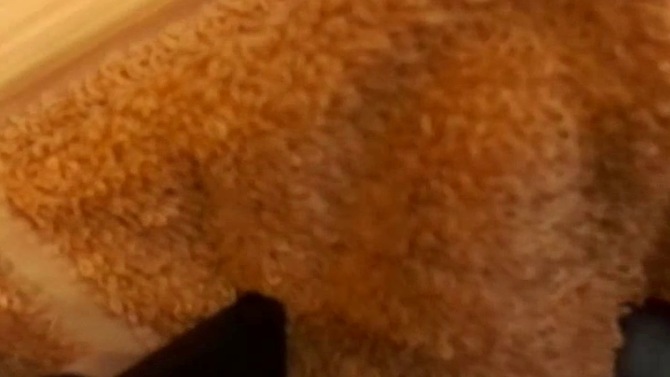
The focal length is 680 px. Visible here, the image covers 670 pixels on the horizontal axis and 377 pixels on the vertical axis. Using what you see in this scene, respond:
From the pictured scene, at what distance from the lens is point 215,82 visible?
0.370 feet

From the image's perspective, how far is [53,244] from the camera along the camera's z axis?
12.0 centimetres

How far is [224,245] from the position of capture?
4.89 inches

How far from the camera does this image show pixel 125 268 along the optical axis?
0.402 feet

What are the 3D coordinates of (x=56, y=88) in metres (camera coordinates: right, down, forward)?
(-0.053, -0.019, 0.128)

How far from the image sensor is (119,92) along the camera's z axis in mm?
116

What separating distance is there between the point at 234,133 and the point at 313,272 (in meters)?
0.03

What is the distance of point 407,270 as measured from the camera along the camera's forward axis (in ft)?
0.40

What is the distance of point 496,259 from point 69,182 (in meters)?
0.07

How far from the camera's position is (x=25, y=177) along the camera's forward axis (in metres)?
0.12

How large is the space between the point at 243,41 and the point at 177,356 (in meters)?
0.05

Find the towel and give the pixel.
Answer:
[438, 146]

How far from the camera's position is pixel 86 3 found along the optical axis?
12.2cm

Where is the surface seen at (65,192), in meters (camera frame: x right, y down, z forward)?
(-0.047, 0.001, 0.117)
